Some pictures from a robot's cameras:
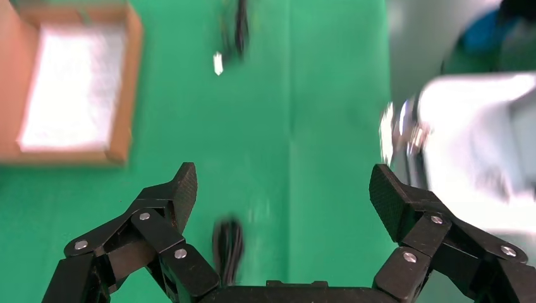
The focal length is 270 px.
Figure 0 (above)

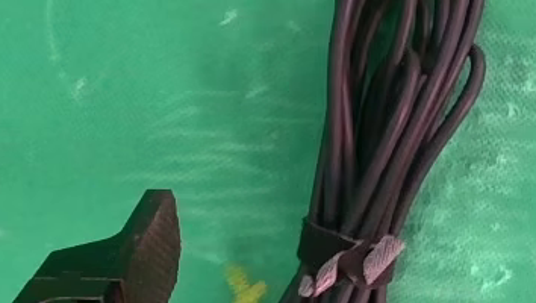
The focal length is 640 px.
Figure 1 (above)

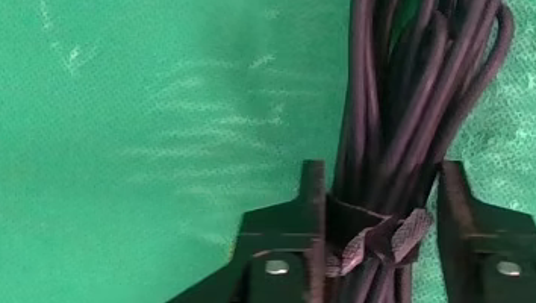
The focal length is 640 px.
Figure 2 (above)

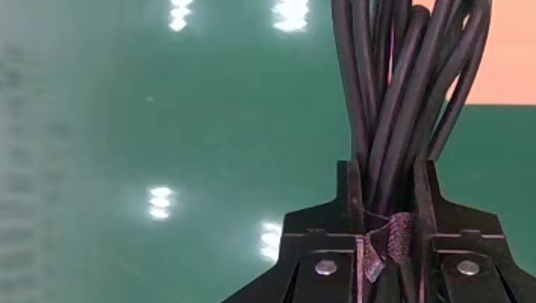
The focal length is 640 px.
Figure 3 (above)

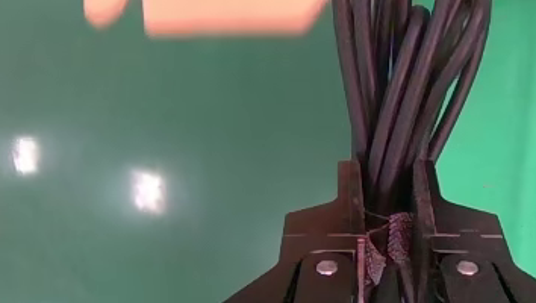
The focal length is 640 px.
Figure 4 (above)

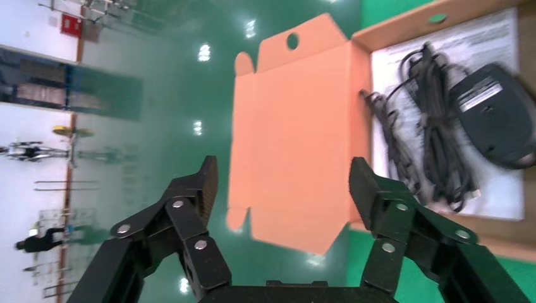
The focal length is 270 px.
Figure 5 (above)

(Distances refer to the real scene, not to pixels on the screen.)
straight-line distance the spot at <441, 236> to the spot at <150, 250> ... 4 inches
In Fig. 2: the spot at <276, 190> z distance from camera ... 8 inches
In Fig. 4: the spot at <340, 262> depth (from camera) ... 5 inches
